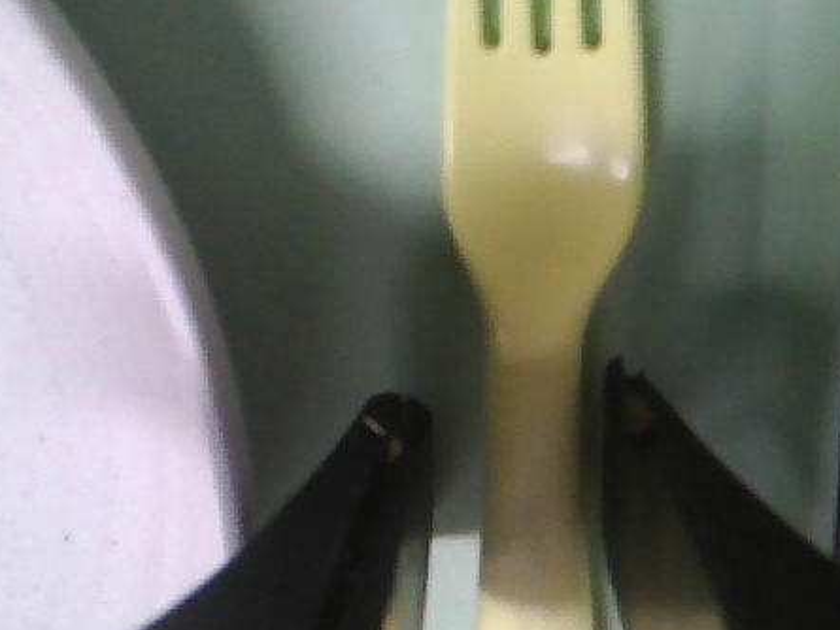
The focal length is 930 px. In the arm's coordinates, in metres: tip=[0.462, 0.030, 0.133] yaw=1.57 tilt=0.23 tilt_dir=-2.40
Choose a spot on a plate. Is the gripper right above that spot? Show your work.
Plate: at (67, 438)
Going straight down, the gripper lands at: (518, 459)
Offset right in the picture ≈ -0.068 m
Offset up in the picture ≈ -0.005 m, ignoring height (the point only appears above the landing spot because of the viewpoint)
Picture right, in the arm's axes = (cos(yaw), sin(yaw)) = (cos(1.57), sin(1.57)) = (0.001, 1.000)
Picture up, in the arm's axes = (-sin(yaw), cos(yaw)) = (-1.000, 0.001)
Move = offset right · picture right + offset up · picture up = -0.068 · (0.001, 1.000) + (-0.005) · (-1.000, 0.001) = (0.005, -0.068) m
New position = tip + move = (0.462, 0.030) + (0.005, -0.068) = (0.467, -0.038) m
Length of the move = √(0.005² + (-0.068)²) = 0.068 m
Lined up (within 0.02 m)? 0.068 ≥ 0.02, so no
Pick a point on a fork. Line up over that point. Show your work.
Fork: at (540, 121)
Going straight down, the gripper lands at: (518, 459)
Offset right in the picture ≈ 0.003 m
Offset up in the picture ≈ 0.041 m
Picture right, in the arm's axes = (cos(yaw), sin(yaw)) = (cos(1.57), sin(1.57)) = (0.001, 1.000)
Picture up, in the arm's axes = (-sin(yaw), cos(yaw)) = (-1.000, 0.001)
Move = offset right · picture right + offset up · picture up = 0.003 · (0.001, 1.000) + 0.041 · (-1.000, 0.001) = (-0.041, 0.003) m
New position = tip + move = (0.462, 0.030) + (-0.041, 0.003) = (0.421, 0.033) m
Length of the move = √((-0.041)² + 0.003²) = 0.041 m
Lined up to begin with (within 0.02 m)? 0.041 ≥ 0.02, so no
